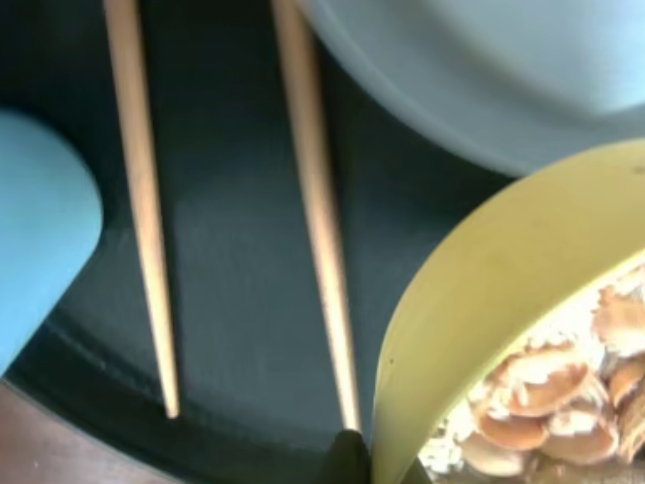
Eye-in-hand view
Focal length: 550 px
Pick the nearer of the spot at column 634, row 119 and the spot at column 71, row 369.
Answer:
the spot at column 634, row 119
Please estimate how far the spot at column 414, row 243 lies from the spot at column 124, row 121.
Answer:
9.7 cm
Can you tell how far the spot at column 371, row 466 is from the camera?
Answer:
7.9 cm
